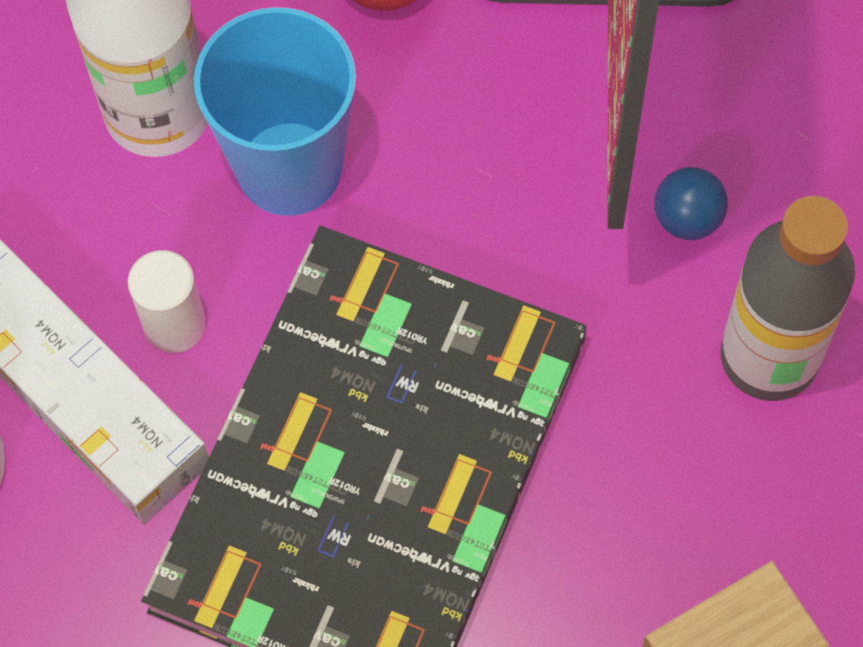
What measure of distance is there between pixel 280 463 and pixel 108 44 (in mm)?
231

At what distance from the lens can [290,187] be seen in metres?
1.193

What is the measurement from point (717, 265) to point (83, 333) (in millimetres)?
343

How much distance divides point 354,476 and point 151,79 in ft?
0.763

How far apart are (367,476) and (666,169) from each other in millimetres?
248

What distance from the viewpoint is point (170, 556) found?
114.1 centimetres

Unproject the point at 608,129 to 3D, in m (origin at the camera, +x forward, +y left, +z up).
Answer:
(1.129, -0.089, 0.098)

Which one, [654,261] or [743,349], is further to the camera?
[654,261]

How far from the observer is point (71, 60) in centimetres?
127.6

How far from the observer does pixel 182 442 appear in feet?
3.776

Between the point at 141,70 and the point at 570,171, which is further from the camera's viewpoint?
the point at 570,171

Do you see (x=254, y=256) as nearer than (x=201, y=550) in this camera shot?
No

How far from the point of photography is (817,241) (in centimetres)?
104.5

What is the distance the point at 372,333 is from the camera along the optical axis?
1.185m

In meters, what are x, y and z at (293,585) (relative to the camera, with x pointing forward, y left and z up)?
(1.134, 0.070, -0.132)

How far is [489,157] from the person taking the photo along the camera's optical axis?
124.9 centimetres

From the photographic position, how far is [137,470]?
3.759 ft

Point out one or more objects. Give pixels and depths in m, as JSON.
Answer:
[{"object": "bottle", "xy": [789, 301], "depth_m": 1.079}, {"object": "cylinder", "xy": [167, 301], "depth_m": 1.150}]
